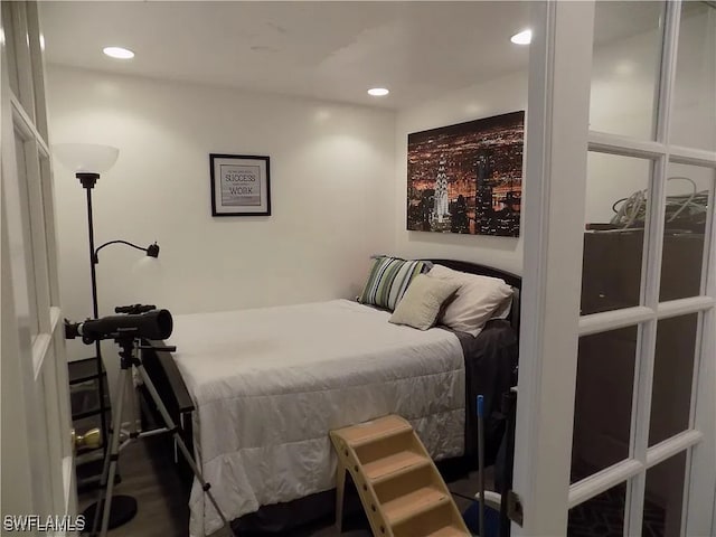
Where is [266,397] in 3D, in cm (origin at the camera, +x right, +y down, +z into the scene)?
(-41, 58, 207)

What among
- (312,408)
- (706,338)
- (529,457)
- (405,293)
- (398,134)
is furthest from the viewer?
(398,134)

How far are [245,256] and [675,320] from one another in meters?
3.02

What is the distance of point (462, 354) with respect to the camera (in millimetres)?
2629

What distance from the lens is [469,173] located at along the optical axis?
340cm

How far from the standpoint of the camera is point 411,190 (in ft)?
13.1

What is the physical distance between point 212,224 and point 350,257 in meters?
1.21

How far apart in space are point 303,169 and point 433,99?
3.86 ft

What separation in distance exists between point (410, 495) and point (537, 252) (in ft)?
5.65

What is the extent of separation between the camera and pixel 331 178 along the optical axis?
3900 millimetres

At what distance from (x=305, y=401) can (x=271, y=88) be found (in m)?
2.37

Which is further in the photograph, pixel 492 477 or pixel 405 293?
pixel 405 293

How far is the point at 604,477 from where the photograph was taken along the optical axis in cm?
93

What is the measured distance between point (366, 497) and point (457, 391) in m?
0.83

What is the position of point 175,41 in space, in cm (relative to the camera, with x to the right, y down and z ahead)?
(-97, -120, 245)

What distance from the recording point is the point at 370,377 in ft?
7.66

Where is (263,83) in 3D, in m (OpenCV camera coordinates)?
(-0.67, -1.31, 3.28)

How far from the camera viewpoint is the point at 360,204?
4059 millimetres

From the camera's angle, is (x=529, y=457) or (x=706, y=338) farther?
(x=706, y=338)

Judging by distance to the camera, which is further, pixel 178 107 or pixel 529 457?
pixel 178 107

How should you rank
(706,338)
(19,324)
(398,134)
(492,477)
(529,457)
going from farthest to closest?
(398,134)
(492,477)
(706,338)
(529,457)
(19,324)

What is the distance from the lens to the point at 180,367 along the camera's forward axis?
224 cm

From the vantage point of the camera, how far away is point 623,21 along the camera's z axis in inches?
34.7
